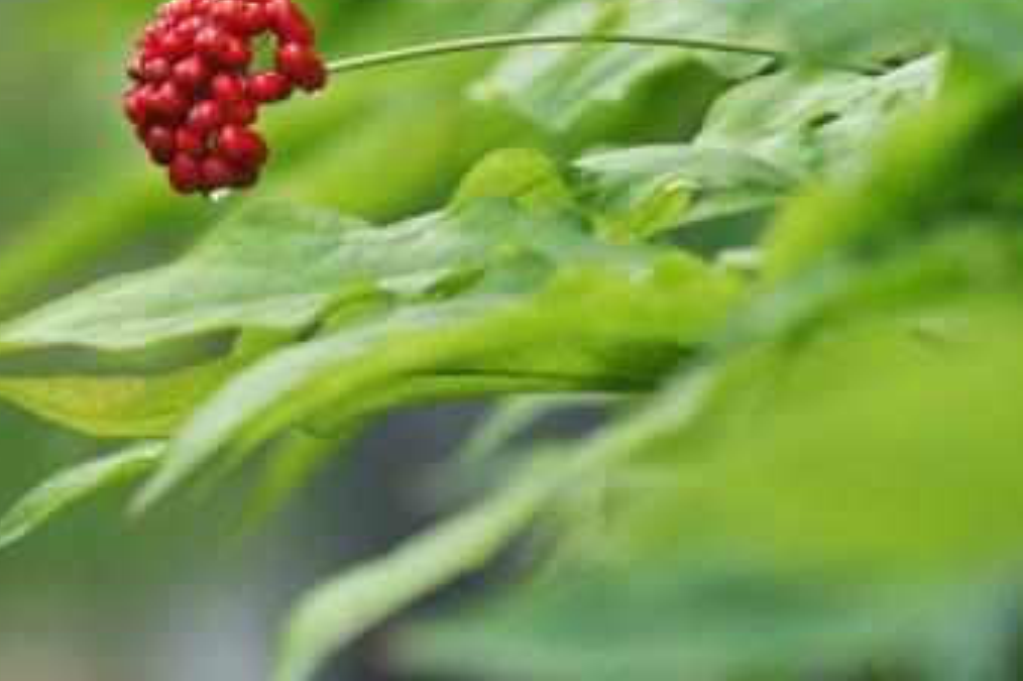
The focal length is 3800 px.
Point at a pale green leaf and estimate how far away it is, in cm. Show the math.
Pixel: (470, 340)
Opposite edges: (137, 497), (736, 286)
Apparent span = sqrt((736 - 137)^2 + (497 - 286)^2) = 635 px
True span ≈ 8.9 cm
Depth = focal length * true span / apparent span = 3800 * 8.9 / 635 = 53.3 cm
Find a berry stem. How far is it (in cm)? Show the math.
Pixel: (582, 37)
Opposite edges: (328, 68), (885, 68)
Apparent span = 885 - 328 = 557 px
True span ≈ 9.7 cm
Depth = focal length * true span / apparent span = 3800 * 9.7 / 557 = 66.2 cm
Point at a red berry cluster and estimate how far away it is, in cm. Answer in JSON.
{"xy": [216, 77], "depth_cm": 67.8}
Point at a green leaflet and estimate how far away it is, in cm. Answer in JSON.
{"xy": [249, 282], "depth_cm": 57.6}
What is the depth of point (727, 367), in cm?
50.5
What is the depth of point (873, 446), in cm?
42.7
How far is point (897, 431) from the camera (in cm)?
42.9
